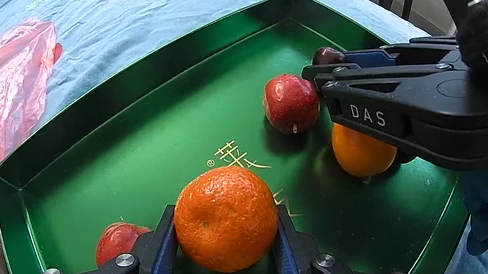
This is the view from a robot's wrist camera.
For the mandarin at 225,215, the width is 40 mm.
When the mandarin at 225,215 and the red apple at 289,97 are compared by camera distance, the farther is the red apple.
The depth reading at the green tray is 171 mm.
